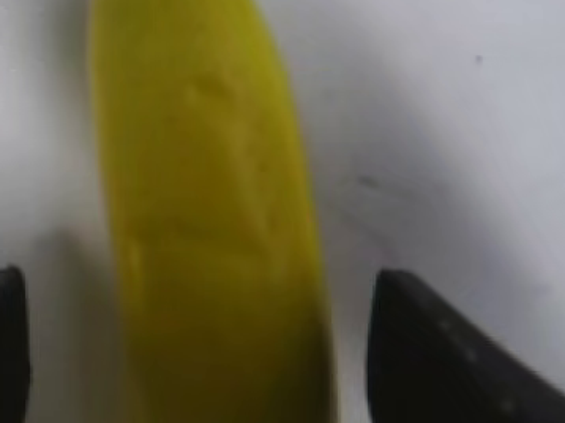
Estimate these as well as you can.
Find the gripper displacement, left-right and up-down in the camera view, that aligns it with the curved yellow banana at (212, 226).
2 mm to the right and 23 mm up.

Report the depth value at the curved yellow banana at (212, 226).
The curved yellow banana at (212, 226) sits about 109 mm away.

